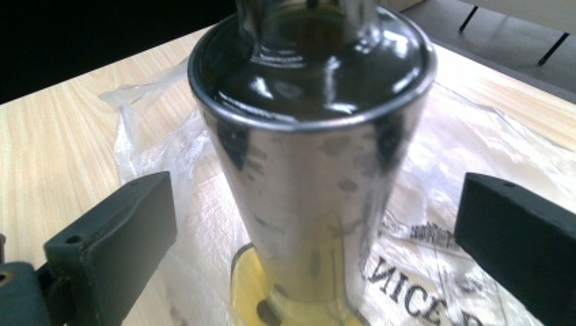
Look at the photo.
Prompt: Camera distance of the spot at pixel column 118, row 270?
Response: 6.5cm

Prompt: need distance the spot at pixel column 442, row 14 to the spot at pixel column 118, row 270
Response: 204.3cm

Prompt: Give me the range from the camera to the spot at pixel column 67, row 223.
Response: 23.1cm

Prompt: Quick one: depth of the spot at pixel column 103, row 125?
Response: 30.5cm

